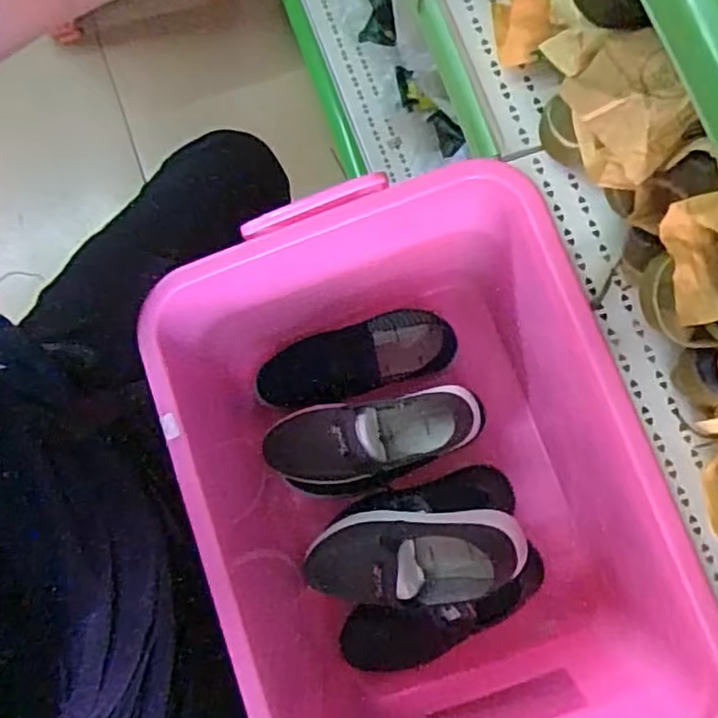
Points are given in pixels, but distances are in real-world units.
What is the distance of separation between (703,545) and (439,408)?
296mm

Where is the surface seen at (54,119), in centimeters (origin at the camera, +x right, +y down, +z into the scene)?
(-53.5, -41.9, 119.1)

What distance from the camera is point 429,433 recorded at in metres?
0.765

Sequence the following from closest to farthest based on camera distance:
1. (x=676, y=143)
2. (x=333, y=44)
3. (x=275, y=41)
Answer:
(x=676, y=143) → (x=333, y=44) → (x=275, y=41)

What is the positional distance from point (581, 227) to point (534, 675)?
50.3 cm

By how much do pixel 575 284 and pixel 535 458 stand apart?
0.342 m

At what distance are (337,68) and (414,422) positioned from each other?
64.1 cm

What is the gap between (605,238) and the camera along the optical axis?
62.2 centimetres

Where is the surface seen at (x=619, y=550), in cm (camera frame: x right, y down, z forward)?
(30.9, 22.7, 80.5)

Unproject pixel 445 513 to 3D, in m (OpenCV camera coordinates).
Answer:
(0.094, 0.169, 0.741)

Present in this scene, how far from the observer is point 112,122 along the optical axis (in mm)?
1215

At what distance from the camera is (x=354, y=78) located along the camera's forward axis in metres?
1.079

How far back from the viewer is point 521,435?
88.3cm

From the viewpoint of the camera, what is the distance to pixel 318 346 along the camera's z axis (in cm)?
86.8

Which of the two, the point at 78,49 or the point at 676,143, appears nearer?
the point at 676,143

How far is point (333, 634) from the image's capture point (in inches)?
31.66

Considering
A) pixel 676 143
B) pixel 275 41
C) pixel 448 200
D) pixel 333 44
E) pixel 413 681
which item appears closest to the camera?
pixel 676 143

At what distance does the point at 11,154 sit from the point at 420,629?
1033 mm

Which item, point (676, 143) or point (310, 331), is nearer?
point (676, 143)

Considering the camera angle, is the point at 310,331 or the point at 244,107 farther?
the point at 244,107

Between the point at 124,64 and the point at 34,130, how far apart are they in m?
0.197

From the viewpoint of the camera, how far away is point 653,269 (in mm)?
529

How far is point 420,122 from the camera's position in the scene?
3.318 ft
